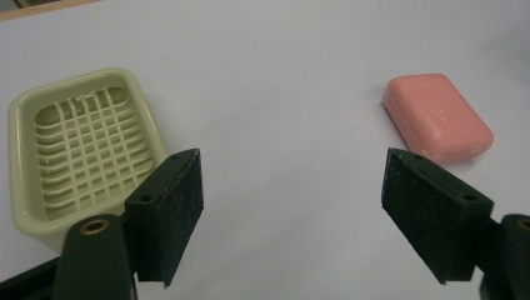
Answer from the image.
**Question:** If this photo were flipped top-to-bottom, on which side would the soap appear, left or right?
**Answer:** Right.

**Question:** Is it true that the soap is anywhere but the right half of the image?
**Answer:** No.

